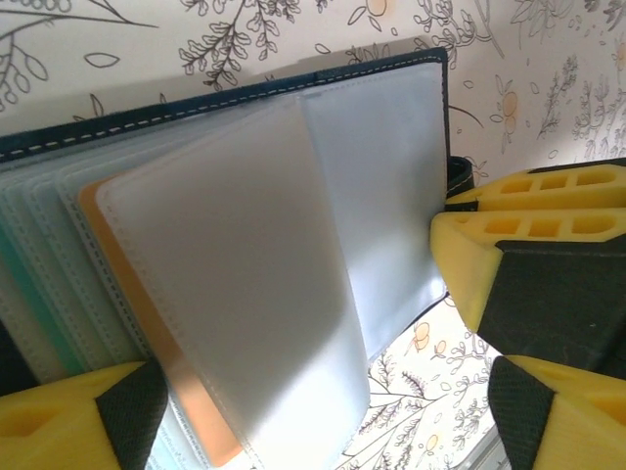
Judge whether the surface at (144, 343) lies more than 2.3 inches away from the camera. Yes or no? Yes
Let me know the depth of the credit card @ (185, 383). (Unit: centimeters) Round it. Around 9 centimeters
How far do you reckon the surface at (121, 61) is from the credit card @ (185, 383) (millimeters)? Around 77 millimeters
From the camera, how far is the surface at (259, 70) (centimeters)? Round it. Around 10 centimeters
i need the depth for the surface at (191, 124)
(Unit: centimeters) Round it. Around 9 centimeters
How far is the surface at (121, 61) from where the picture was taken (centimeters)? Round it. Around 8 centimeters
